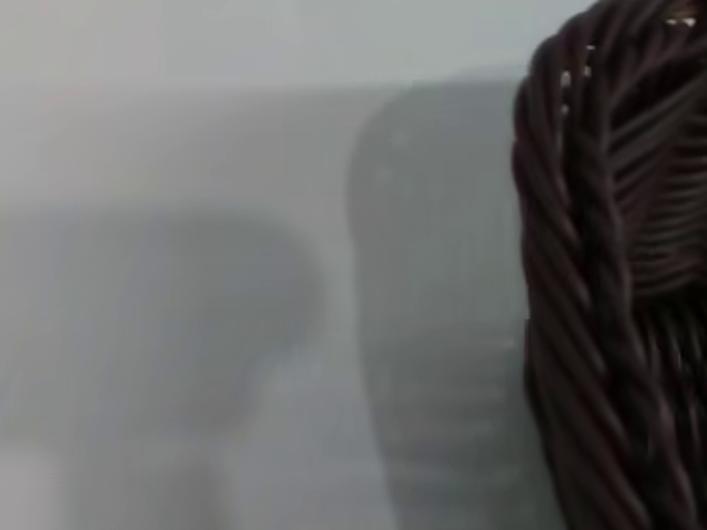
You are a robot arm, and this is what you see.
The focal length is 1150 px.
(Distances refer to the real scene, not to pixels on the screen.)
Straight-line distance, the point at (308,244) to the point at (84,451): 8.2 centimetres.
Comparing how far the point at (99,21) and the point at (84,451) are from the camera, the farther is the point at (99,21).
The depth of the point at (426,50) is 35.7 centimetres.
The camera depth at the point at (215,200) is 32.2 centimetres.
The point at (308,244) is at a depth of 32.2 centimetres.
